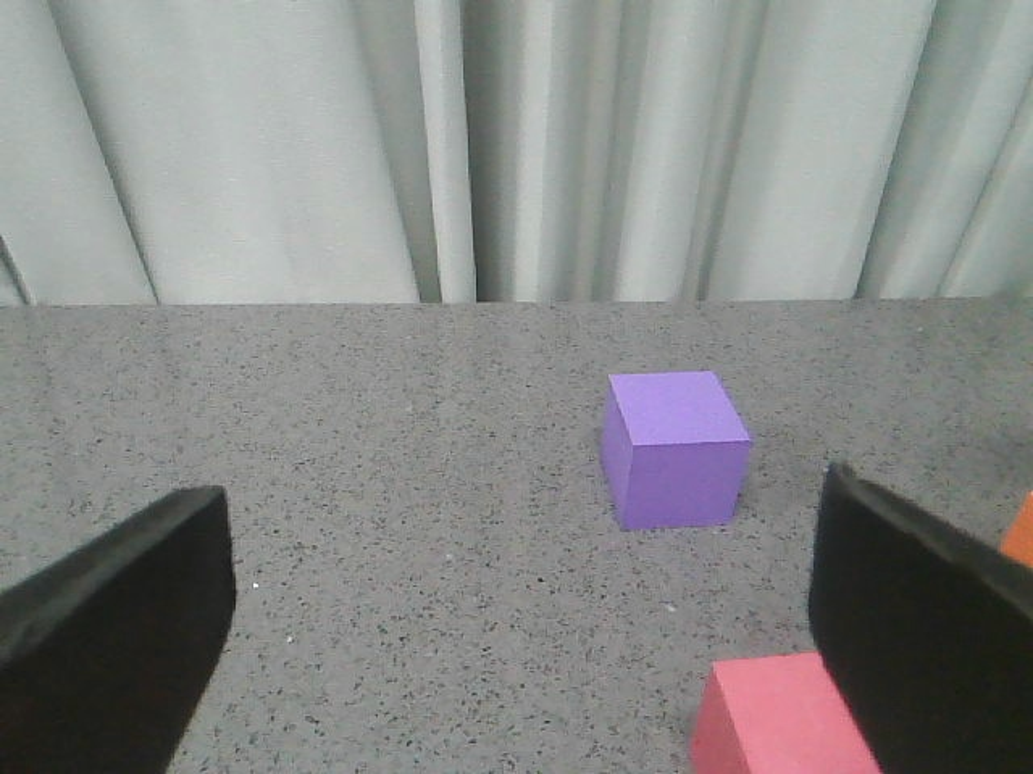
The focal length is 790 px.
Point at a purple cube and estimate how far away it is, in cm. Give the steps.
Pixel: (675, 439)
Edge pixels: (674, 372), (679, 524)
Size in the image = sqrt((679 - 674)^2 + (524 - 372)^2) = 152 px
Actual size: about 8.2 cm
Depth = focal length * actual size / size in the image = 790 * 8.2 / 152 = 42.6 cm
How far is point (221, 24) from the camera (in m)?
0.502
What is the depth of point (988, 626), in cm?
6.9
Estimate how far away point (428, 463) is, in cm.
46.3
